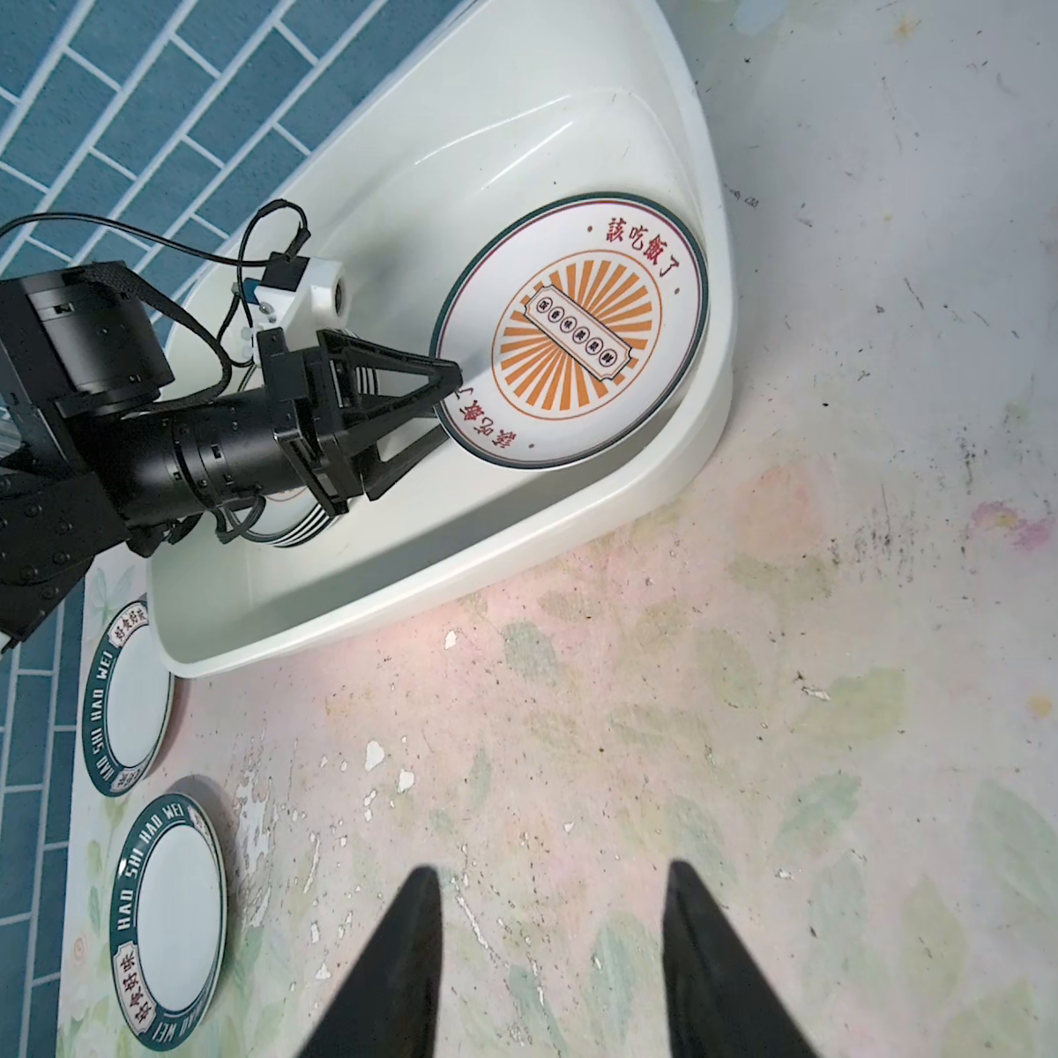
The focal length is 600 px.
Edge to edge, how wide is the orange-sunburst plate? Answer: Approximately 18.0 centimetres.
